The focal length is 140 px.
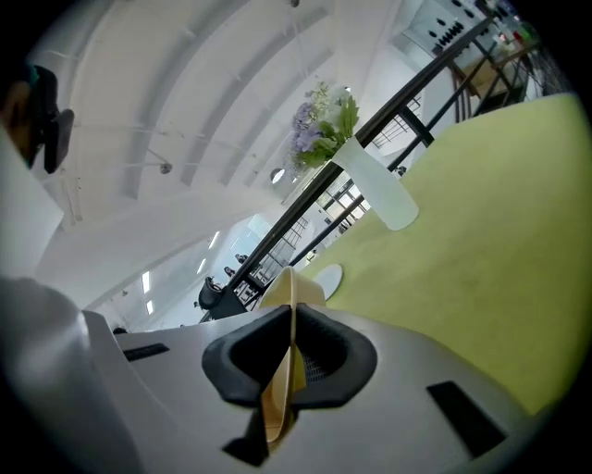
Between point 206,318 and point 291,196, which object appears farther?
point 291,196

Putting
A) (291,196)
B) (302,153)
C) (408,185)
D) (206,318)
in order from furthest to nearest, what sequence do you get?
(291,196) > (206,318) > (408,185) > (302,153)

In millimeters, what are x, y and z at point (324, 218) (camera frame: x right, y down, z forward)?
(1369, -726, 6185)

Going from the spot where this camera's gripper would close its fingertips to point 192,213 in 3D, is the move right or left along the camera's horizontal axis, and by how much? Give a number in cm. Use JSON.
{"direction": "left", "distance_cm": 237.1}

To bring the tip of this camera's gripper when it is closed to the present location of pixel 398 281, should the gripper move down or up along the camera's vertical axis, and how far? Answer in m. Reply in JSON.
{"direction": "down", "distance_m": 0.030}

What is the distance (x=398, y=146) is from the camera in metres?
3.816

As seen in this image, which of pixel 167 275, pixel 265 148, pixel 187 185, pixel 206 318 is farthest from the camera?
pixel 265 148

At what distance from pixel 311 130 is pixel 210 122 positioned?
139.09 inches

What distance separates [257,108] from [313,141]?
4.246m

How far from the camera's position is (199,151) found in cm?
261.0

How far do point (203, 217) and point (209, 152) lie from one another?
164.5 centimetres

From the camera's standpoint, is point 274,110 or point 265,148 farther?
point 265,148

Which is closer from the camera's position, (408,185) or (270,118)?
(408,185)

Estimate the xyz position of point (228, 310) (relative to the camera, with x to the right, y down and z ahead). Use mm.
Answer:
(-470, 547, 870)

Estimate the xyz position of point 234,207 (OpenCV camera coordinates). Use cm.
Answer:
(-184.2, -81.5, 409.9)

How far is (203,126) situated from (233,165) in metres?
1.750

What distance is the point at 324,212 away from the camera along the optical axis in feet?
20.207

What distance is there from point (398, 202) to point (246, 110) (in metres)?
4.136

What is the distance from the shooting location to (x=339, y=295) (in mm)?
312

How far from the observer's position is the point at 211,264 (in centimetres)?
481.3

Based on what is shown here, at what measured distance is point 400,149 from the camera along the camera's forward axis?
149.66 inches

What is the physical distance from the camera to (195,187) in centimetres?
332.6

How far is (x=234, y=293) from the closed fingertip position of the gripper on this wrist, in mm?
882

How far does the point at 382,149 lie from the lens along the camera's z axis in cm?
437.2

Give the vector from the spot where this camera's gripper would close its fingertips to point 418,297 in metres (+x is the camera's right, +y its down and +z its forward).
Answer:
(0.186, 0.038, 0.044)

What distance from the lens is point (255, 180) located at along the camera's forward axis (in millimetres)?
5297

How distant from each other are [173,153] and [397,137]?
21.505 ft
